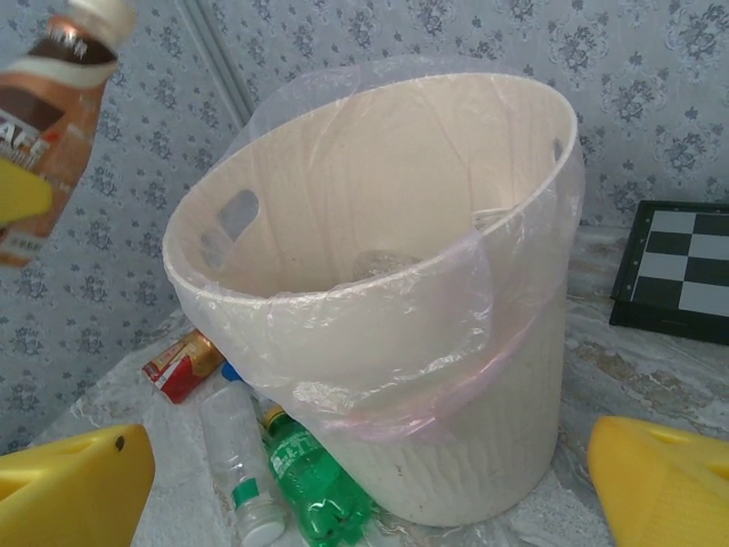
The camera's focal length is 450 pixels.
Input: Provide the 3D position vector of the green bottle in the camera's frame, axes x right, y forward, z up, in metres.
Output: (-0.027, 0.366, -0.195)
